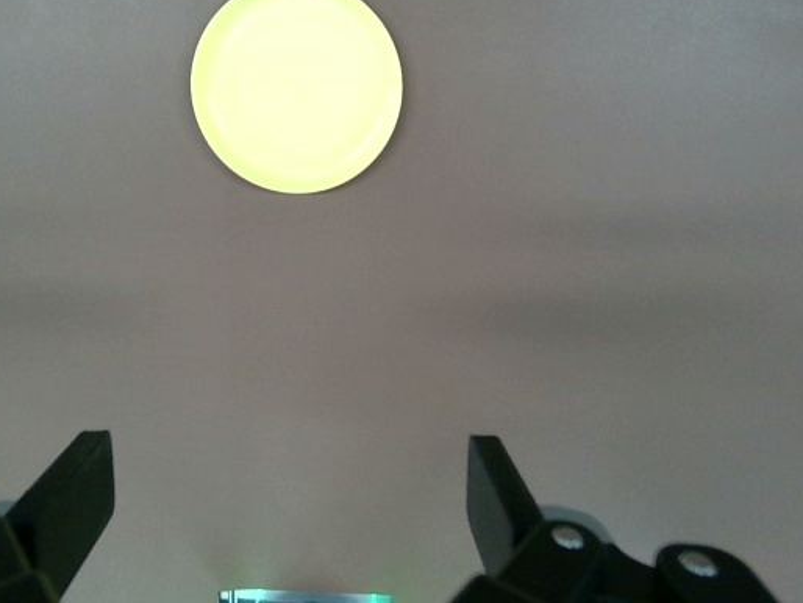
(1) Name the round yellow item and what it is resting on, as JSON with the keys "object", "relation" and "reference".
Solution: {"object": "yellow plate", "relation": "on", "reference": "grey surface"}
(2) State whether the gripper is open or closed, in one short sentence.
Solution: The gripper is open.
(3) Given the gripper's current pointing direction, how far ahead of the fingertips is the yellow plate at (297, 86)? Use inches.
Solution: 15.6
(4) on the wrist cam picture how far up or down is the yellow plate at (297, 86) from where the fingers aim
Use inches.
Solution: up: 5.7
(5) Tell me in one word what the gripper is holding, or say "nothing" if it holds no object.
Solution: nothing
